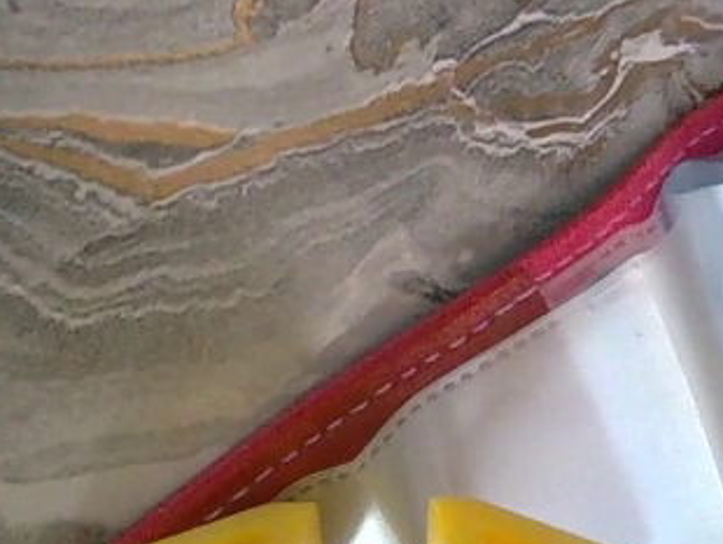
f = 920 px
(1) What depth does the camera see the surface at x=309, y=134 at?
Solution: 3.3in
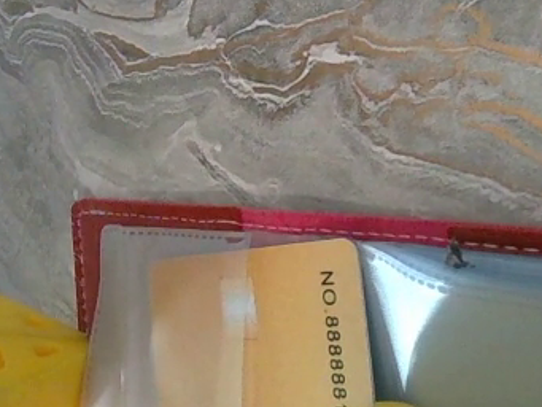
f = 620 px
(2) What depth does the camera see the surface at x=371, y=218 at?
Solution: 4.0in
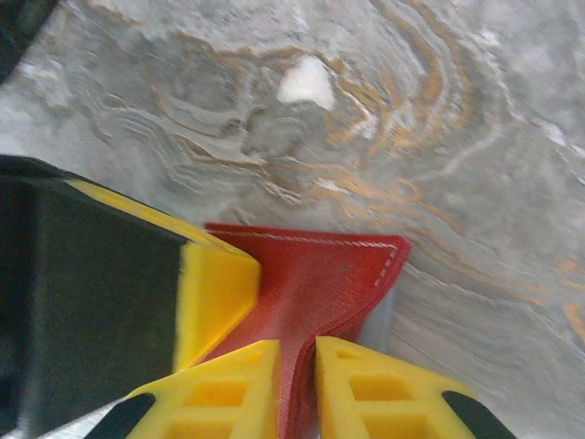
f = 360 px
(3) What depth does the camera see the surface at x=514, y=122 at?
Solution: 4.0in
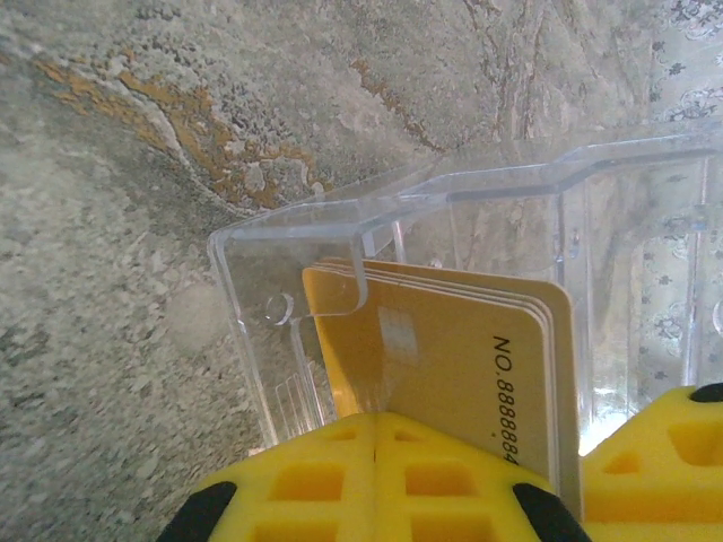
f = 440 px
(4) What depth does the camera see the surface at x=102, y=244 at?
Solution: 2.7in
